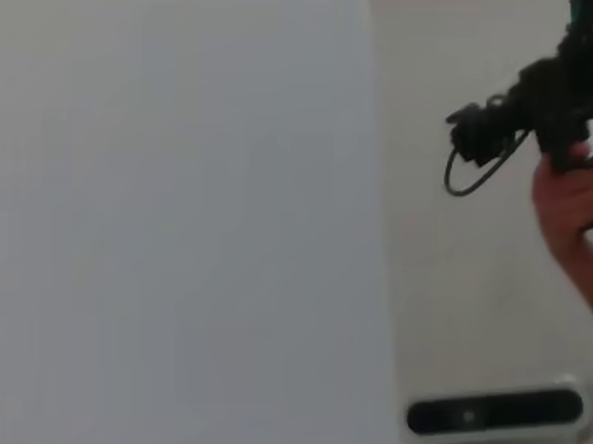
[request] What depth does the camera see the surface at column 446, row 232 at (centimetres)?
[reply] 168.2 cm
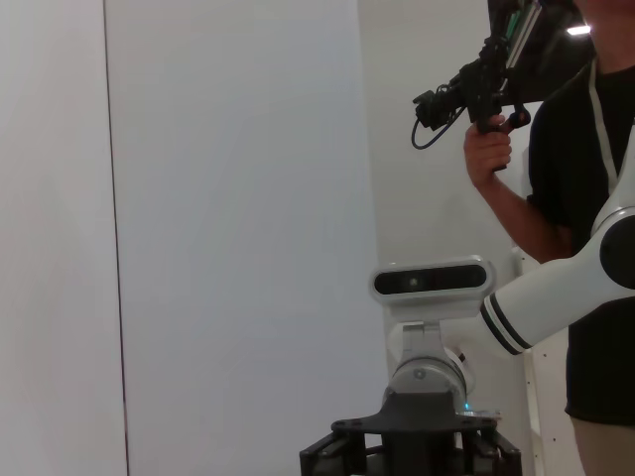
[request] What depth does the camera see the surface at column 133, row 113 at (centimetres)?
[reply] 87.6 cm
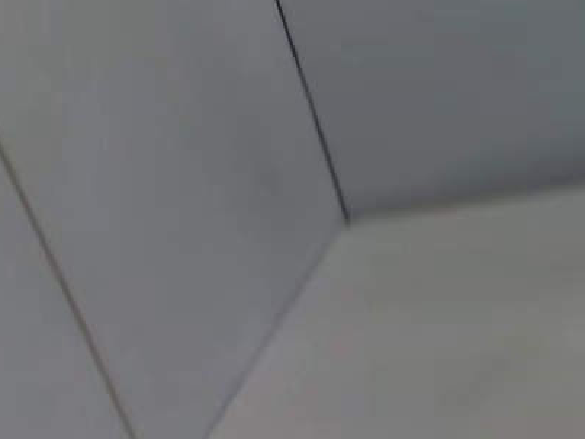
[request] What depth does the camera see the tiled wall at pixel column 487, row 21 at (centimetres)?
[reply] 74.8 cm
